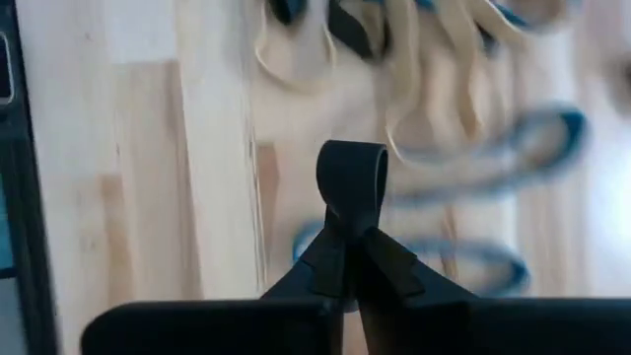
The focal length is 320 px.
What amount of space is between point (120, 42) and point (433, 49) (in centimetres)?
19.9

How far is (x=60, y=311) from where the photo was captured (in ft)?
0.670

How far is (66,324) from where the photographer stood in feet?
0.672

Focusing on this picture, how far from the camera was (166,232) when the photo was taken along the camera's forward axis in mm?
206

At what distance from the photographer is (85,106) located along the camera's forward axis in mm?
198

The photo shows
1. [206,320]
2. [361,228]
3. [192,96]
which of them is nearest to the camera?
[206,320]

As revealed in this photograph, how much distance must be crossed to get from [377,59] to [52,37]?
0.202 metres

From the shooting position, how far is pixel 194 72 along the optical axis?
20.2cm

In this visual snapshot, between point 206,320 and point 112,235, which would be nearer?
point 206,320

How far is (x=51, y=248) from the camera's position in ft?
0.661

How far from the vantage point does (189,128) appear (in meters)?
0.203

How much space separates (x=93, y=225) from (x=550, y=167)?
0.308 m

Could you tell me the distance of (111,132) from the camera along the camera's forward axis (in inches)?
7.88

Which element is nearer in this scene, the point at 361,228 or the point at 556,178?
the point at 361,228

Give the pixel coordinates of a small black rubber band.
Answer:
(351,177)

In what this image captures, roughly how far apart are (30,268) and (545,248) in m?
0.344

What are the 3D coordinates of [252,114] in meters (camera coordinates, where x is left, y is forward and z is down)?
(0.044, 0.206, -0.040)

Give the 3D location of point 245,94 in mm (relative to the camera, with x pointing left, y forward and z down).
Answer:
(49, 204, -53)
